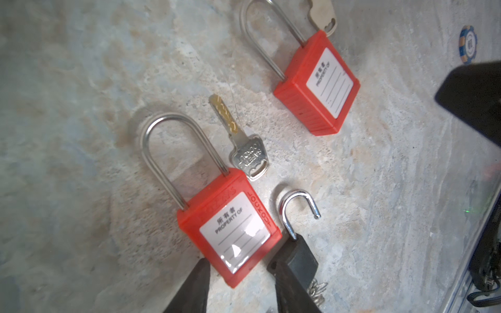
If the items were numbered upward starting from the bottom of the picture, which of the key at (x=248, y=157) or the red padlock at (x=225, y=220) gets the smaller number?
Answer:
The red padlock.
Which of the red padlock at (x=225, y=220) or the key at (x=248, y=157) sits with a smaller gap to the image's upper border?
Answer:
The key.
